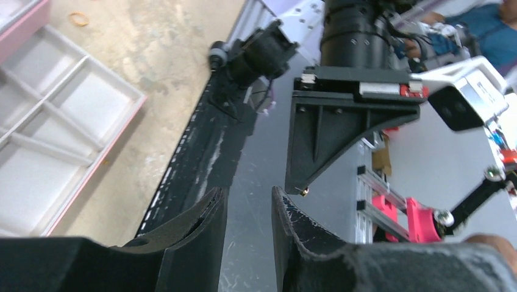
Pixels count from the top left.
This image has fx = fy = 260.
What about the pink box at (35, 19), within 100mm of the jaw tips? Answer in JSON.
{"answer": false}

